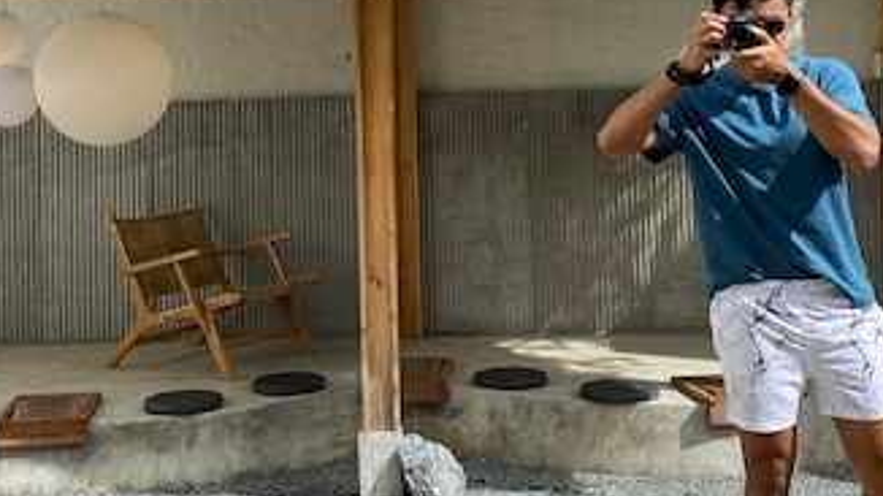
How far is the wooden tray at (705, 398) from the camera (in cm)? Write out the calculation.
Endpoints: (680, 375), (728, 427)
Real size ≈ 36.7 cm
Apparent size = √((728 - 680)² + (427 - 375)²) = 71 px
Focal length ≈ 1190 px
Distance = focal length · real size / apparent size = 1190 · 36.7 / 71 = 615.1 cm
